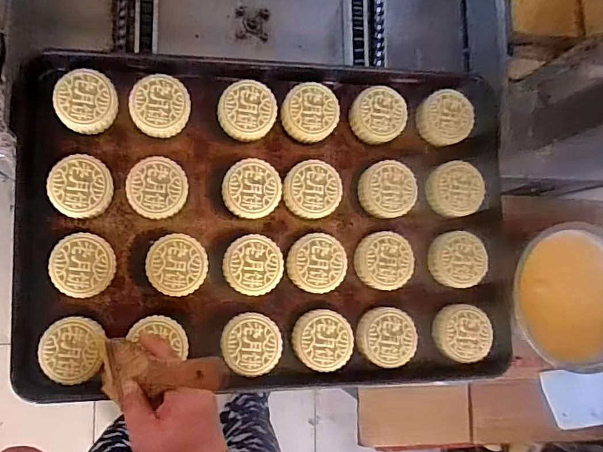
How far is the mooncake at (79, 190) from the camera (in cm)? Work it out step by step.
Opposite edges: (45, 186), (113, 186)
Physical size: about 7.9 cm
Size in pixels = 113 - 45 = 68 px
Focal length: about 440 px
Distance from the camera = focal length * physical size / size in pixels = 440 * 7.9 / 68 = 51.1 cm
